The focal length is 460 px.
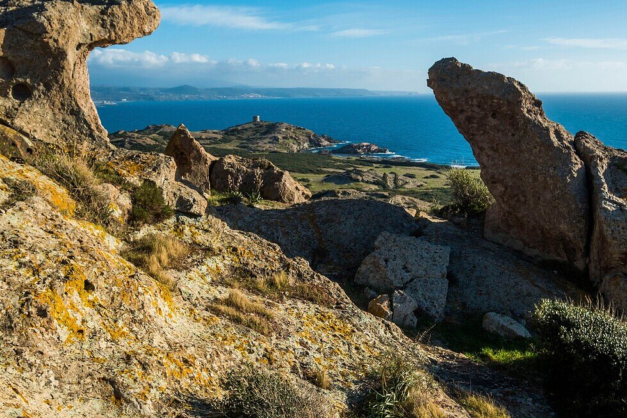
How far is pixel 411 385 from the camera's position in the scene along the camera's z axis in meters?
6.58

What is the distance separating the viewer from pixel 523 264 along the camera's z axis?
1566 centimetres

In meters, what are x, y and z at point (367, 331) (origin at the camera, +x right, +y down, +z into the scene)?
(1.00, 2.26, 8.37)

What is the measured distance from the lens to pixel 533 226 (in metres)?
16.5

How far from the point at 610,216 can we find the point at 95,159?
47.8ft

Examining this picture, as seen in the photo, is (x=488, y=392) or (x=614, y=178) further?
(x=614, y=178)

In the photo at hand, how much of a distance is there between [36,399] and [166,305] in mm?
2471

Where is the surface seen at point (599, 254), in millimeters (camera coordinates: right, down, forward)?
(9187, 1465, 14706)

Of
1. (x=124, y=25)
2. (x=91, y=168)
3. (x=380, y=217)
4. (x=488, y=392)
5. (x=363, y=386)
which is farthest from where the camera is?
(x=380, y=217)

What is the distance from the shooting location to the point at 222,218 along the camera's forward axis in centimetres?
1514

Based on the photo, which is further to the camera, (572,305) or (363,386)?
(572,305)

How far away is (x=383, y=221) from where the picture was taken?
16996 mm

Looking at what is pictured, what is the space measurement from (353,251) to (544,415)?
27.4 feet

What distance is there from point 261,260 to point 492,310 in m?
7.82

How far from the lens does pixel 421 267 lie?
46.5 ft

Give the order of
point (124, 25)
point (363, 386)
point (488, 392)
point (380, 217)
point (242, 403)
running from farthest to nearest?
point (380, 217), point (124, 25), point (488, 392), point (363, 386), point (242, 403)

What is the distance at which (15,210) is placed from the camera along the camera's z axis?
252 inches

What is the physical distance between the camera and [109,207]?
871cm

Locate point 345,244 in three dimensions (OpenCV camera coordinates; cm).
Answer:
(111, 123, 1587)

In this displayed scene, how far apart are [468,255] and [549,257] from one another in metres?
3.26

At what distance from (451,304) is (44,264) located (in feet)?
37.0

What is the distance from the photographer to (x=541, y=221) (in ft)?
52.9
